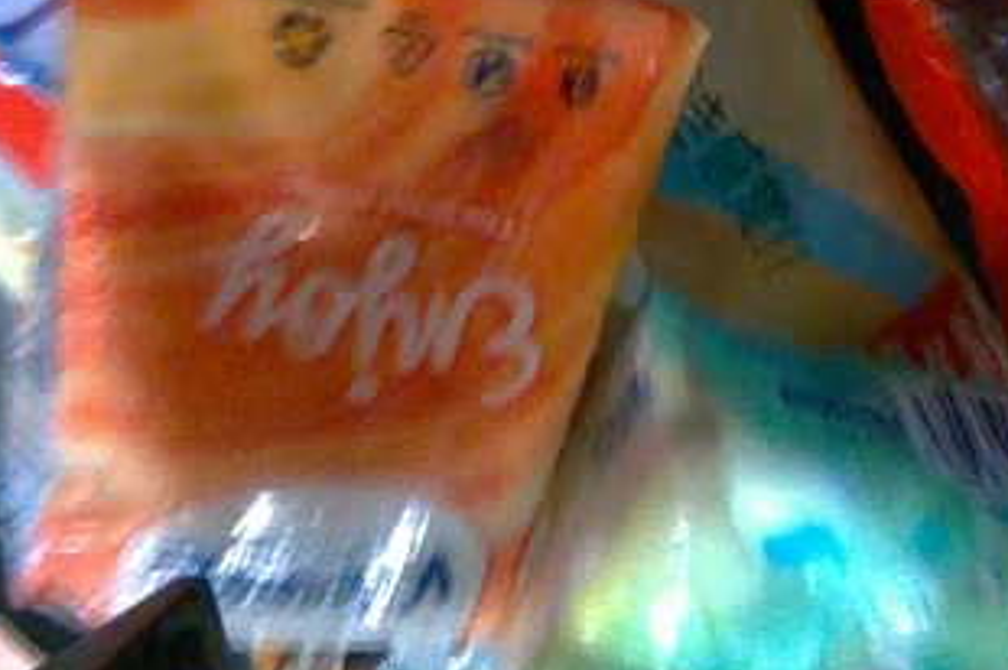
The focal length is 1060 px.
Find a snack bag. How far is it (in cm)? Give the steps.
Position in the image: (372, 102)
Edge pixels: (59, 259), (566, 422)
Size in pixels = √((566 - 59)² + (422 - 259)²) = 533 px
Actual size ≈ 4.6 cm
Distance = focal length × actual size / size in pixels = 1060 × 4.6 / 533 = 9.1 cm
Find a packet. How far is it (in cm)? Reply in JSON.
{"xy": [821, 515], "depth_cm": 9.9}
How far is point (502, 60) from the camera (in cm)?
8.7
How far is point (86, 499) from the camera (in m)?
0.093
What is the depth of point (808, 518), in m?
0.099
